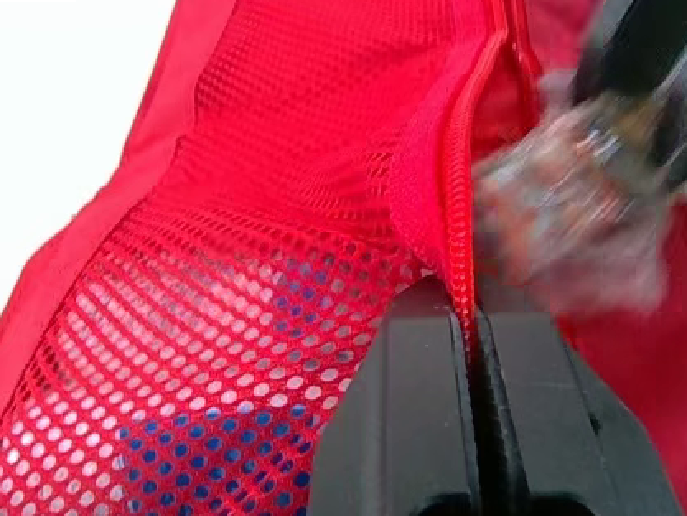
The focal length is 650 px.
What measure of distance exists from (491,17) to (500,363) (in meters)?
0.132

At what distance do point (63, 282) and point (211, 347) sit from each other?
52 mm

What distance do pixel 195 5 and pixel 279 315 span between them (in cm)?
19.9

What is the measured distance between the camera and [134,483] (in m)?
0.107

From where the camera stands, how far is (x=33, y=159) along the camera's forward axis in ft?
0.803

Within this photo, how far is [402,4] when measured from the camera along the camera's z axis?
20.3 cm

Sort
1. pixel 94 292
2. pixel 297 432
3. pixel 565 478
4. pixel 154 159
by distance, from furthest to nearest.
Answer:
pixel 154 159 → pixel 94 292 → pixel 297 432 → pixel 565 478

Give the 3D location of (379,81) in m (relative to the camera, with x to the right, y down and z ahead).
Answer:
(0.010, -0.048, 0.175)

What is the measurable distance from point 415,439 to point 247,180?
0.359 feet

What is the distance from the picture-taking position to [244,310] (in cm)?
12.1

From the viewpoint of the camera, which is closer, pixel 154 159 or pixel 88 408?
pixel 88 408

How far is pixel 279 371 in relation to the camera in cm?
11.1

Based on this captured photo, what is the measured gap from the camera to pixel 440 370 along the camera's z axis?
0.068 m

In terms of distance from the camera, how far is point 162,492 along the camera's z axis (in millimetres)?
105

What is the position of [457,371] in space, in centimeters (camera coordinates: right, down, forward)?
(1.2, 1.2, 6.7)

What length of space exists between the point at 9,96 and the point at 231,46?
0.414 feet

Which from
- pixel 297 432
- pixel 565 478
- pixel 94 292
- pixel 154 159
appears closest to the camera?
pixel 565 478

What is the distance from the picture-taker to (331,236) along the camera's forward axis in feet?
0.413

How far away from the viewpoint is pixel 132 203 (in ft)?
0.555

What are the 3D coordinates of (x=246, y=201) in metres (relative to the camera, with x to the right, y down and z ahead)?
(-0.022, -0.013, 0.150)

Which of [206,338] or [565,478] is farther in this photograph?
[206,338]
